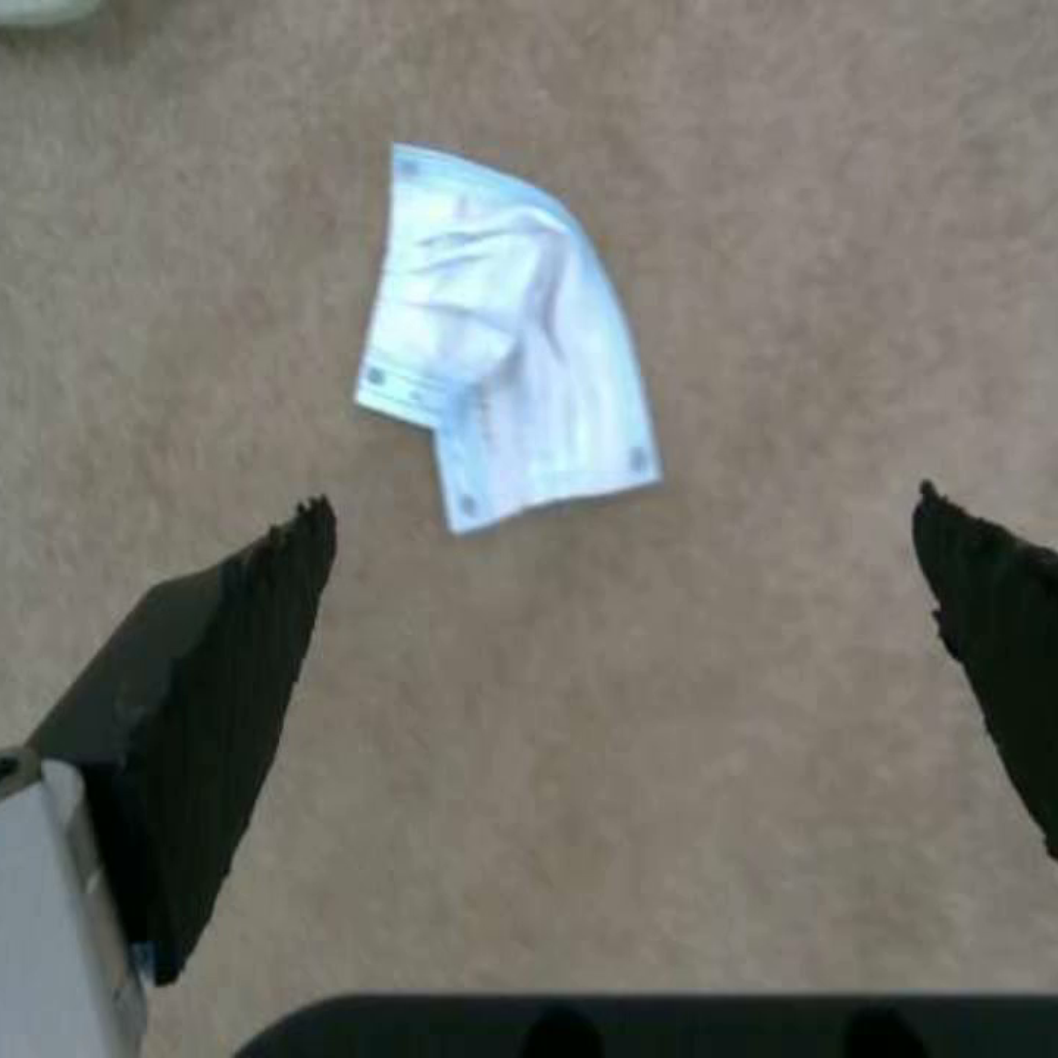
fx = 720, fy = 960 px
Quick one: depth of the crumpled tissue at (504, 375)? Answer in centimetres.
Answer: 29.3
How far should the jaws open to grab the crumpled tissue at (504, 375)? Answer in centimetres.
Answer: 10.7
